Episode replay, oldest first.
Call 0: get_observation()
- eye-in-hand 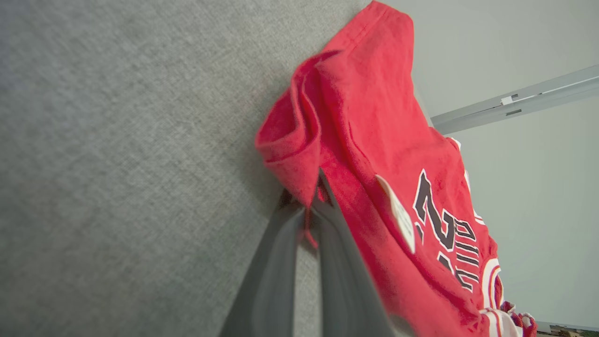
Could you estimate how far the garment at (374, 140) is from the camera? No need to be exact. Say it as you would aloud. Six inches
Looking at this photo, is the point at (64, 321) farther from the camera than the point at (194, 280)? No
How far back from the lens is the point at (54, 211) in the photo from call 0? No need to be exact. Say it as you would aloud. Two inches
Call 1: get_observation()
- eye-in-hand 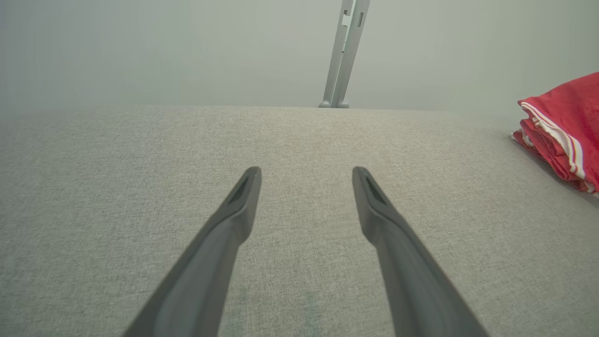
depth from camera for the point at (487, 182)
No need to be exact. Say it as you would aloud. Eleven inches
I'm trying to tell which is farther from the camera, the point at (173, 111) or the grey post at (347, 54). The grey post at (347, 54)
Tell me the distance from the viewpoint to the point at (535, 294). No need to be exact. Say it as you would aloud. Seven inches
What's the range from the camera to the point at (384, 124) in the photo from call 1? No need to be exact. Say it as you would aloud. Fifteen inches
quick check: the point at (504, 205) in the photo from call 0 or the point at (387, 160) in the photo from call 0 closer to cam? The point at (387, 160) in the photo from call 0
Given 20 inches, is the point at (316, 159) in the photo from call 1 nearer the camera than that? Yes
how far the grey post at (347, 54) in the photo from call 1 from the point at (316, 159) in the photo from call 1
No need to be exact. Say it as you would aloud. Twenty-one inches
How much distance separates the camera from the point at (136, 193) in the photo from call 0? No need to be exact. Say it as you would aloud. Three inches
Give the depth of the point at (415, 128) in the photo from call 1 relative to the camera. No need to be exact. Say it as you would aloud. Fifteen inches
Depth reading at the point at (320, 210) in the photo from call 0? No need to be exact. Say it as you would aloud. Three inches
